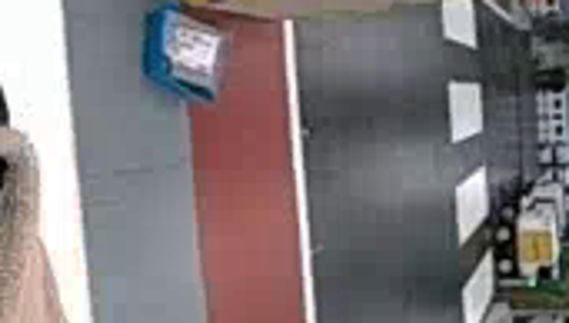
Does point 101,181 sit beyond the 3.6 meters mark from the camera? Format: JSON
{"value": false}
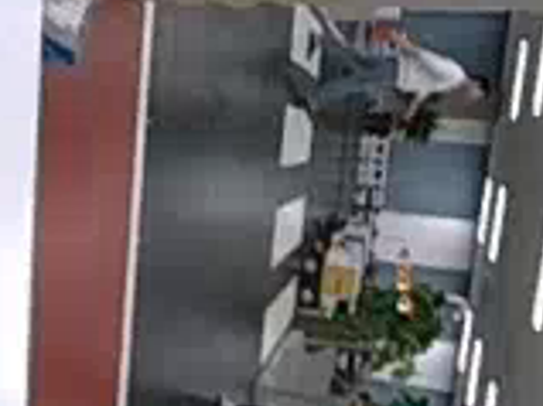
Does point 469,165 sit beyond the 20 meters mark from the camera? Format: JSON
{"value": false}
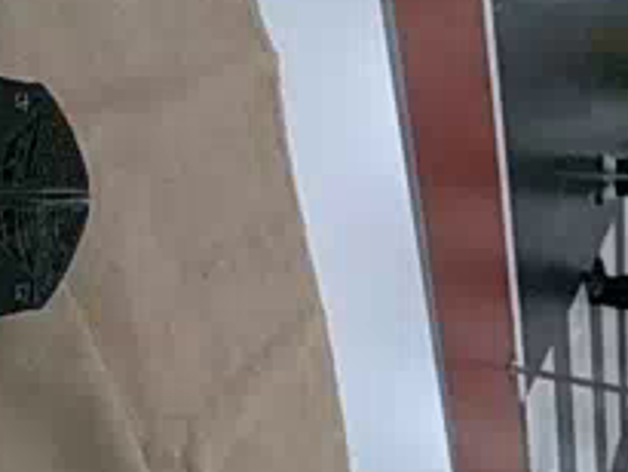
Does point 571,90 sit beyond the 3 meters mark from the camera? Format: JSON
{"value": true}
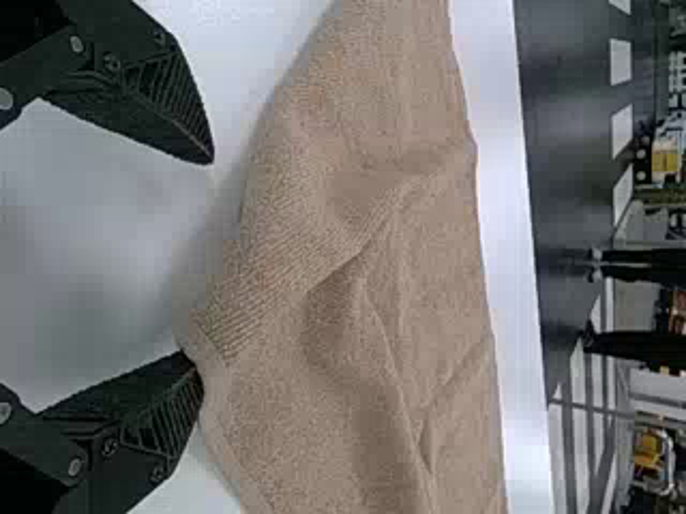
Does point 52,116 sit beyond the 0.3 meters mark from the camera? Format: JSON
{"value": false}
